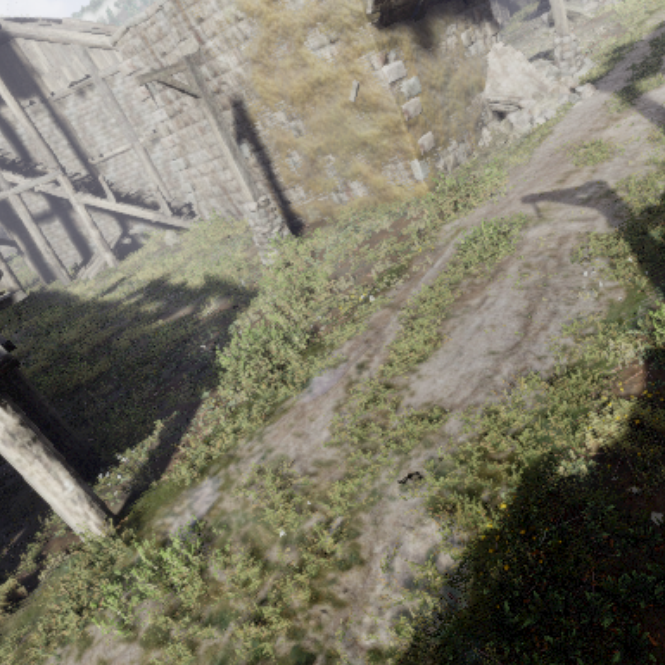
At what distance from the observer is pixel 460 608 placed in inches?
167

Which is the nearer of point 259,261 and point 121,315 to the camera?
point 259,261

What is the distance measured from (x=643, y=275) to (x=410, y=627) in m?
5.13

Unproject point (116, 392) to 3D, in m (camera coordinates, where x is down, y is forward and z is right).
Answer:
(1.24, 12.30, -4.37)

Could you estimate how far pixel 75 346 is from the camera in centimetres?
1600

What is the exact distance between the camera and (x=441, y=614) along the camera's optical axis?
4245 millimetres

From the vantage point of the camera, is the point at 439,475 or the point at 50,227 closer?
the point at 439,475

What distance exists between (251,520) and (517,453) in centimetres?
295

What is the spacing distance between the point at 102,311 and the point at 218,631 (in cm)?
1603

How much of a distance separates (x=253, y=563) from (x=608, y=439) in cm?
359

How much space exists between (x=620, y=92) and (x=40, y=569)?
1470 centimetres

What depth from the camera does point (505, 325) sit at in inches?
274

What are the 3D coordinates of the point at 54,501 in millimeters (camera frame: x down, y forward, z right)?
(1996, 7170, -3224)

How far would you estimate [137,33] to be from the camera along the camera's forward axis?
18.0m

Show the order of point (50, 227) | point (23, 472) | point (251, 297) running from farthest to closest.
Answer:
point (50, 227) > point (251, 297) > point (23, 472)

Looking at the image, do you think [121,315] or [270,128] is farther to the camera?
[121,315]

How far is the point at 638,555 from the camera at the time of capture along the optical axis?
154 inches

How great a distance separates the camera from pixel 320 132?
14.0m

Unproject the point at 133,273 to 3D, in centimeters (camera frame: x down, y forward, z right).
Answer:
(-226, 2227, -736)

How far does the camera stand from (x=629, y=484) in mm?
4418

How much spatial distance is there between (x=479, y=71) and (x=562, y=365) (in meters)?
11.6

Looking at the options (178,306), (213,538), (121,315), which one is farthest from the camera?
(121,315)

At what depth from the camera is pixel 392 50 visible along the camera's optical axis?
12.1m
